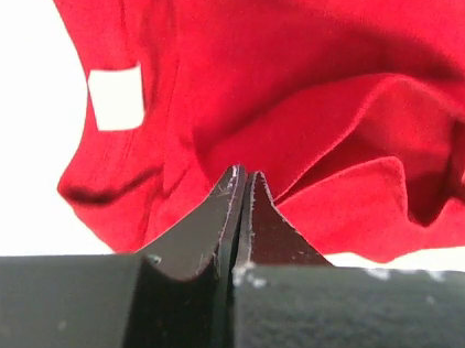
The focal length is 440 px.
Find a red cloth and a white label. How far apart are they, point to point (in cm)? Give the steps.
Red cloth: at (372, 4), depth: about 17.1 cm
White label: at (116, 98), depth: about 18.8 cm
Offset across the image: about 11.3 cm
Depth offset = 18.8 - 17.1 = 1.7 cm
Distance = sqrt(offset across the image^2 + depth offset^2) = sqrt(11.3^2 + 1.7^2) = 11.4 cm
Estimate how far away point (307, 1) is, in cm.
16.8
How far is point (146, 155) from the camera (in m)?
0.218
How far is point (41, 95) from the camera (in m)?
0.197
